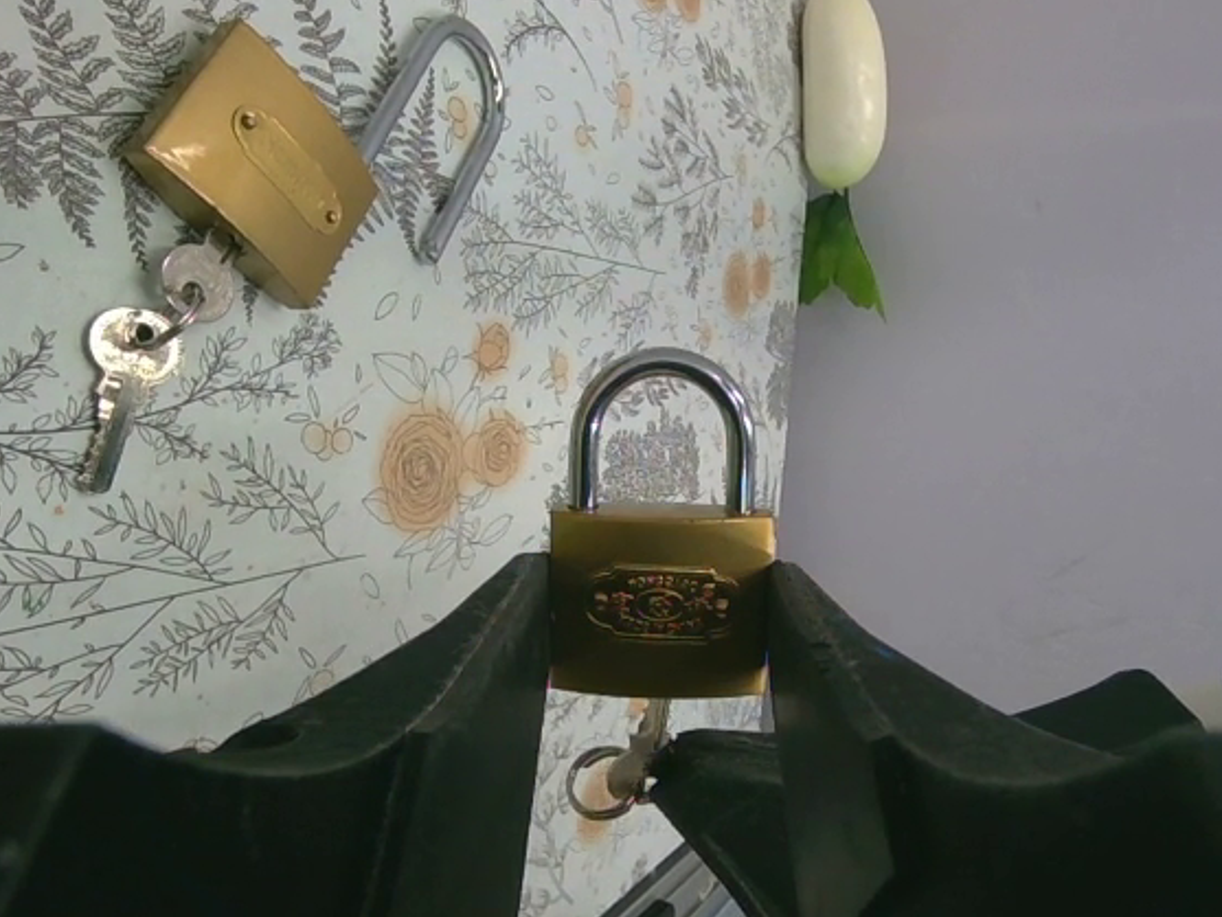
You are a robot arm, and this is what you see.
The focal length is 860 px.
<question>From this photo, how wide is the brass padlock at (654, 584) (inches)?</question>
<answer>1.4 inches.</answer>
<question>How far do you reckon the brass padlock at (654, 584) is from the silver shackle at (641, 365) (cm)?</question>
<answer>3.5 centimetres.</answer>
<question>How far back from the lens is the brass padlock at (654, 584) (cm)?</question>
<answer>13.6 centimetres.</answer>
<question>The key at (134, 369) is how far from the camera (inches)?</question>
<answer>7.9 inches.</answer>
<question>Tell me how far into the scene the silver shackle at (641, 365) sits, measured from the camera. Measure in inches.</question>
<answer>5.5 inches.</answer>
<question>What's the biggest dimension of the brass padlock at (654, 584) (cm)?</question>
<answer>5.6 centimetres.</answer>
